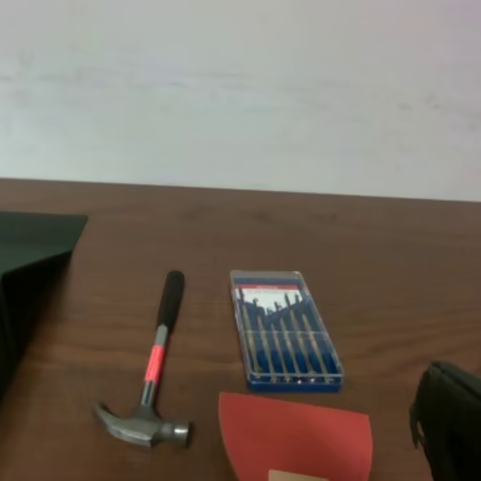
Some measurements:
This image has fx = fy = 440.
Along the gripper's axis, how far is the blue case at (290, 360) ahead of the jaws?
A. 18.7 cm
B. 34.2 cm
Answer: A.
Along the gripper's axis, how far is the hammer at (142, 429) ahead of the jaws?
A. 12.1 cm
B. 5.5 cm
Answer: A.
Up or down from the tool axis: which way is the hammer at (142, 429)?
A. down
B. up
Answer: A.
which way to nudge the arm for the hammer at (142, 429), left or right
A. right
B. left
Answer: B.
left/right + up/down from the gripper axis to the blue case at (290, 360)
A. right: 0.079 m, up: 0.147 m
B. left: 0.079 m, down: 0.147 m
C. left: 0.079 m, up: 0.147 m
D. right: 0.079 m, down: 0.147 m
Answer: D.
